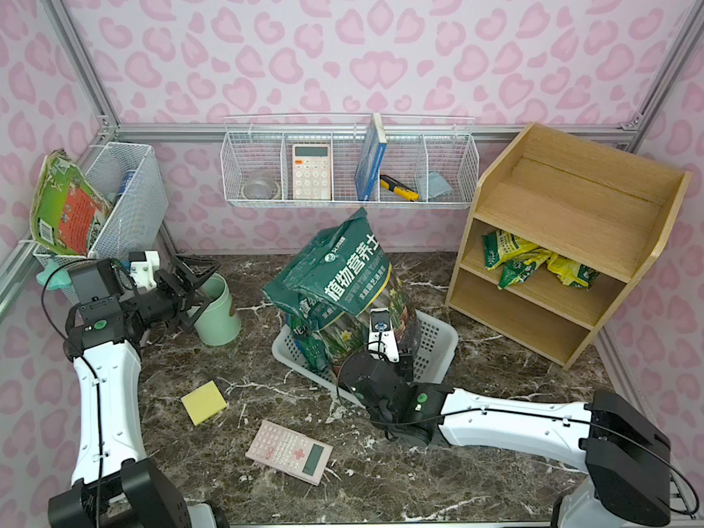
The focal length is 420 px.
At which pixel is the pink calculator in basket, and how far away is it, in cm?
(312, 178), 96.5 cm
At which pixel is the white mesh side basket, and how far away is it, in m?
(137, 187), 0.890 m
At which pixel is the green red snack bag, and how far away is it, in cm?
(66, 211), 74.4 cm
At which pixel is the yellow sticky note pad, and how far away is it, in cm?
(201, 404), 93.6 cm
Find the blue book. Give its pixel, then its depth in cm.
(371, 153), 89.3 cm
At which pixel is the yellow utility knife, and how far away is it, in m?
(404, 190), 0.984 m
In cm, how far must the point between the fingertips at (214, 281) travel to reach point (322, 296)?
20.1
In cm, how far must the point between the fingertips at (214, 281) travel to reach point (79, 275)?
22.5
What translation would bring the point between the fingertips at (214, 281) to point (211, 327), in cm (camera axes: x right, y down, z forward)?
-8.3, 10.8, 23.6
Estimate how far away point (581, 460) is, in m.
0.455
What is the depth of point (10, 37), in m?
0.694
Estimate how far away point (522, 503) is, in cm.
80.2
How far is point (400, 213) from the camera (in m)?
1.179
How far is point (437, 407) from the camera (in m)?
0.576
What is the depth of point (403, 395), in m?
0.619
